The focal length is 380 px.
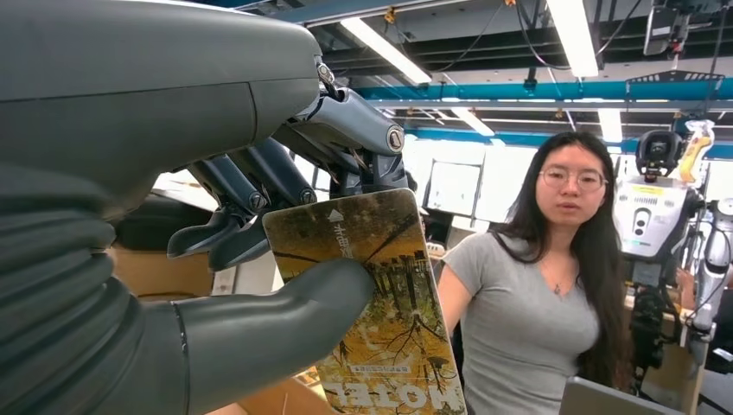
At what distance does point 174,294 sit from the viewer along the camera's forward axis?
935mm

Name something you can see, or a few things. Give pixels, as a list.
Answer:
- room key [385, 311]

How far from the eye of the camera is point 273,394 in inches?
15.28

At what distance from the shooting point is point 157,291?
904 mm
